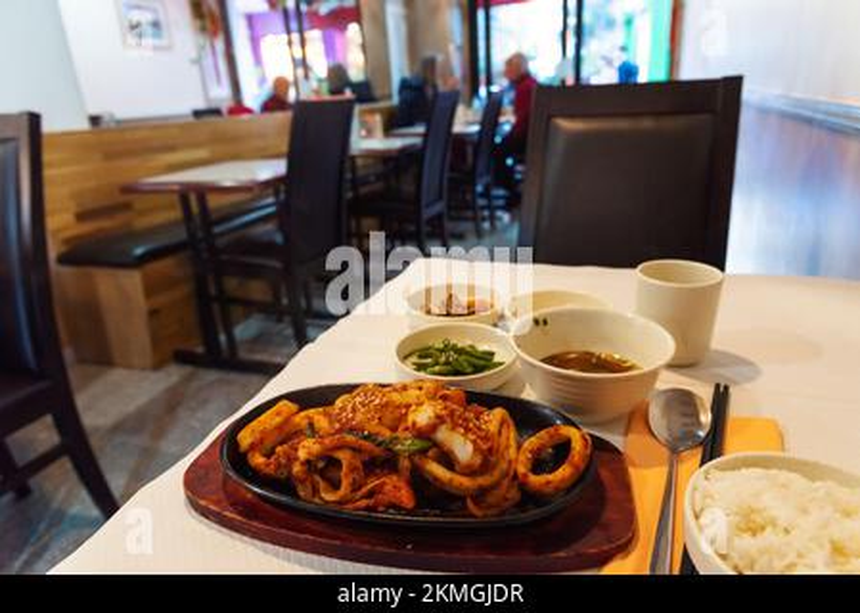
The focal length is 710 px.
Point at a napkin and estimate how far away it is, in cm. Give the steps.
Pixel: (656, 481)
Opposite edges: (604, 573), (738, 418)
Size in the image = √((738 - 604)² + (573 - 418)²) = 205 px
Actual size ≈ 13.5 cm
Distance = focal length · actual size / size in the image = 710 · 13.5 / 205 = 46.8 cm
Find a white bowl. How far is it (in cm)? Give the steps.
Pixel: (596, 340)
Opposite edges: (514, 347), (665, 364)
Size in the image = √((665 - 514)² + (364 - 347)²) = 152 px
Actual size ≈ 11.5 cm
Distance = focal length · actual size / size in the image = 710 · 11.5 / 152 = 53.7 cm
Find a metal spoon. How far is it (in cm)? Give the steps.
Pixel: (677, 437)
Opposite edges: (659, 573), (682, 389)
Size in the image = √((682 - 659)² + (573 - 389)²) = 185 px
Actual size ≈ 12.9 cm
Distance = focal length · actual size / size in the image = 710 · 12.9 / 185 = 49.5 cm
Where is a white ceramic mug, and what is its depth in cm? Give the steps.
Pixel: (680, 303)
Opposite edges: (663, 261), (701, 359)
Size in the image = √((701 - 663)² + (359 - 261)²) = 105 px
Actual size ≈ 8.5 cm
Distance = focal length · actual size / size in the image = 710 · 8.5 / 105 = 57.5 cm
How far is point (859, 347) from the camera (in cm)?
61.0
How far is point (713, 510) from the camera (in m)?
0.363
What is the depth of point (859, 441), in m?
0.486
